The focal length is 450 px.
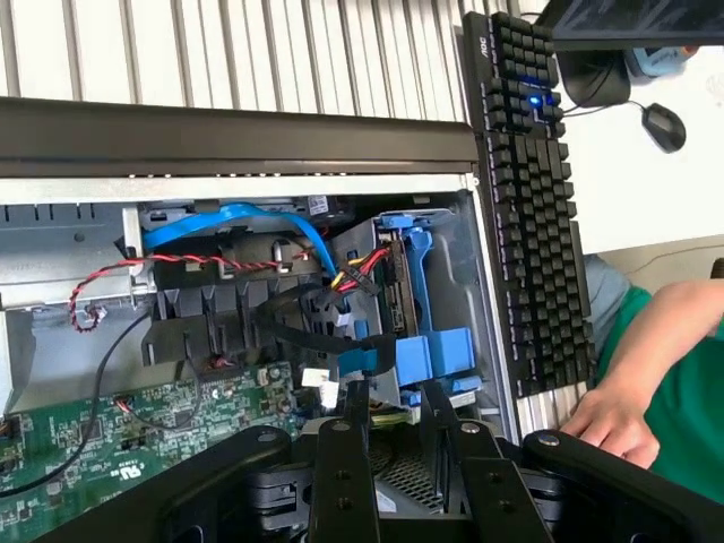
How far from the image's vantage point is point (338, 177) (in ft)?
0.78

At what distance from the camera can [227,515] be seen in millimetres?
91

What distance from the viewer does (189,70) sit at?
0.38 m

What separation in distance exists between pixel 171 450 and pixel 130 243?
0.630 ft

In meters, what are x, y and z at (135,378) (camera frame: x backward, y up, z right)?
(-0.323, -0.075, -0.166)

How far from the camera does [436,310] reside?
33.0 cm

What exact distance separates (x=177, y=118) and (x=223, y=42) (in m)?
0.23

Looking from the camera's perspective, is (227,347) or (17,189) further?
(227,347)

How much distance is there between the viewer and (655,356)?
599 mm

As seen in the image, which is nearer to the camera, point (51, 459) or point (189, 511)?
point (189, 511)

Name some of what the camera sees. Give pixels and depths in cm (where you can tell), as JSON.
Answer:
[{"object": "keyboard", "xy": [532, 204], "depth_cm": 48.8}, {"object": "disk", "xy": [417, 284]}]

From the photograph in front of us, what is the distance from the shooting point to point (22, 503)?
0.922 feet

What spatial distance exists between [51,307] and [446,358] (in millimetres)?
228

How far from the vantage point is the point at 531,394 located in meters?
0.46

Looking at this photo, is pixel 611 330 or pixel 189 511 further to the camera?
pixel 611 330

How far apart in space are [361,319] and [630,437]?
13.80 inches

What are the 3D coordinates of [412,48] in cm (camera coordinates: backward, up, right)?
(-48.2, 24.9, 5.5)

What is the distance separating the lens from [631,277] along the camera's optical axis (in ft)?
4.53
